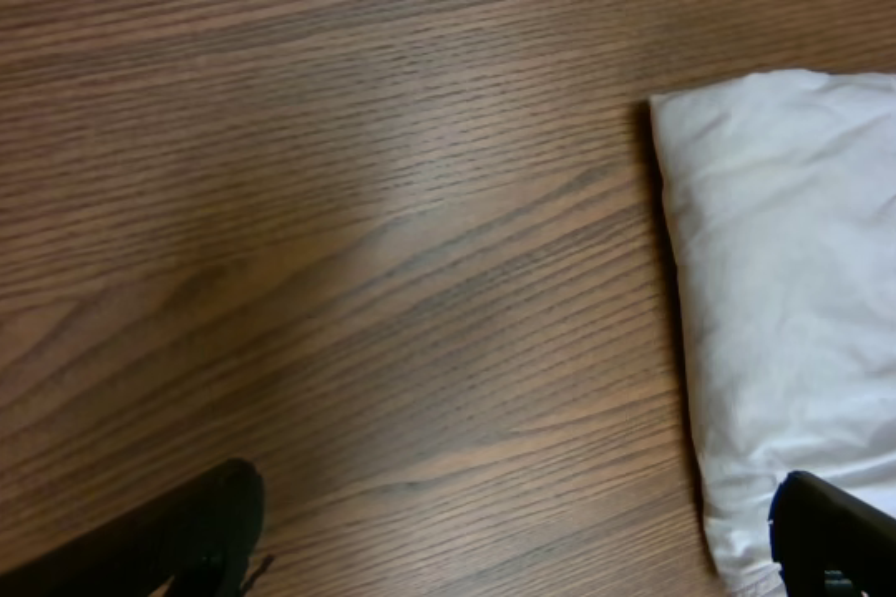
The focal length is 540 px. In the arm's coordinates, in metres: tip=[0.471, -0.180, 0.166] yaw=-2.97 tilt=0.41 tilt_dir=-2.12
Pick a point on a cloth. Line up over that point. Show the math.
Cloth: at (857, 188)
Going straight down, the gripper lands at: (422, 316)
Offset right in the image ≈ 0.243 m
Offset up in the image ≈ 0.066 m
Image right, in the arm's axes = (cos(yaw), sin(yaw)) = (cos(-2.97), sin(-2.97)) = (-0.985, -0.171)
Image up, in the arm's axes = (-sin(yaw), cos(yaw)) = (0.171, -0.985)
Move = offset right × image right + offset up × image up = 0.243 × (-0.985, -0.171) + 0.066 × (0.171, -0.985) = (-0.228, -0.107) m
Target = tip + move = (0.471, -0.180) + (-0.228, -0.107) = (0.243, -0.287) m
Length of the move = √((-0.228)² + (-0.107)²) = 0.252 m
Lined up already (within 0.02 m)? 0.252 ≥ 0.02, so no
